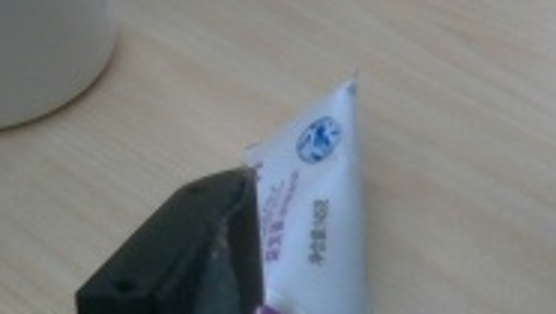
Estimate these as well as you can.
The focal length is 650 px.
Find the depth of the spot at (342,165). Use a full sentence.
Answer: The spot at (342,165) appears at a camera distance of 0.157 m.
Which lies at the greater depth: the spot at (518,85) or the spot at (195,40)? Use a full sentence.
Answer: As for the spot at (518,85) and the spot at (195,40), the farther away is the spot at (195,40).
Please determine how far apart the spot at (539,88) and the toothpaste tube located at (306,300) are. Use a full sentence.
Answer: The vector from the spot at (539,88) to the toothpaste tube located at (306,300) has a length of 0.116 m.
Not the pixel distance, the real one: how far is the spot at (467,103) from the spot at (94,309)? Use a full sentence.
Answer: The actual distance between the spot at (467,103) and the spot at (94,309) is close to 0.158 m.
Do you think the spot at (539,88) or the toothpaste tube located at (306,300) is closer to the camera? Use a full sentence.
Answer: When the spot at (539,88) and the toothpaste tube located at (306,300) are compared by distance to the camera, the closer is the toothpaste tube located at (306,300).
Report the depth value at the spot at (467,103). Use a full sentence.
Answer: The range from the camera to the spot at (467,103) is 0.204 m.
From the camera's point of view, which is nearer: the spot at (491,219) or the spot at (94,309)? Use a full sentence.
Answer: Out of the spot at (491,219) and the spot at (94,309), closest to the camera is the spot at (94,309).
What's the as-the-crow-flies distance from the spot at (518,85) to the spot at (195,40)? Use a full sentence.
Answer: In the real scene, the spot at (518,85) and the spot at (195,40) are separated by 0.114 m, point to point.
